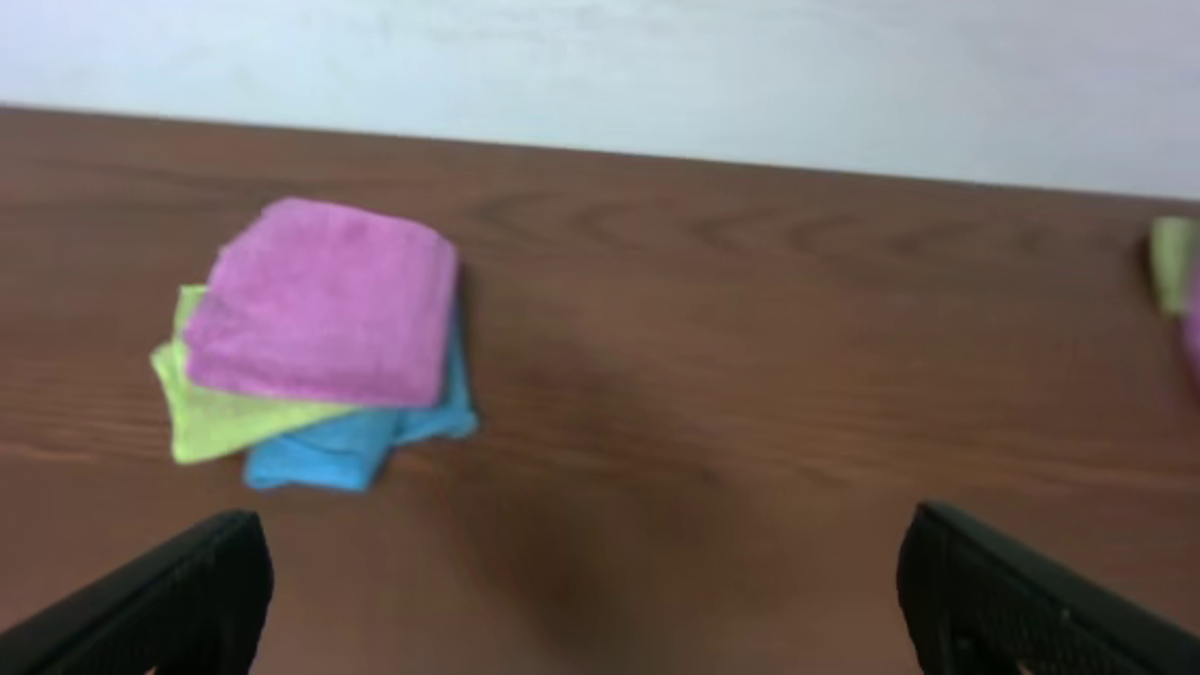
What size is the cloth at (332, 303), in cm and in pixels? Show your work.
Actual span ≈ 14.6 cm
Edges: (208, 288), (448, 318)
Span in the image = √((448 − 208)² + (318 − 288)²) = 242 px
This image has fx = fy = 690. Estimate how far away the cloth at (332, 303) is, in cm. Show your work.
Depth = focal length × actual span / span in the image = 690 × 14.6 / 242 = 41.6 cm
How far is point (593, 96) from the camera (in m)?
0.68
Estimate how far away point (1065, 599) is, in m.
0.06
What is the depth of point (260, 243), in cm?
44.0
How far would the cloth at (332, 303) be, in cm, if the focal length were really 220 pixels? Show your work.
Depth = focal length × actual span / span in the image = 220 × 14.6 / 242 = 13.3 cm
